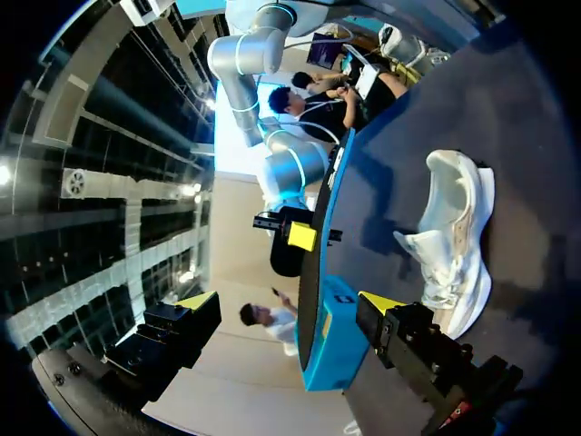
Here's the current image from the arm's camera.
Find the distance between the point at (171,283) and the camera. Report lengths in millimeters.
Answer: Somewhere near 5305 mm.
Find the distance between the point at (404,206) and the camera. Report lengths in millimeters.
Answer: Roughly 417 mm from the viewpoint.
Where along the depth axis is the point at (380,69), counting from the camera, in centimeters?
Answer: Its depth is about 85.3 cm.
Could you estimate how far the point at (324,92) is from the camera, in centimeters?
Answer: That's 148.5 cm.
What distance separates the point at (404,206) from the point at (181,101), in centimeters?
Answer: ~569.7 cm
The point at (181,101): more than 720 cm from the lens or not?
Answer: No.
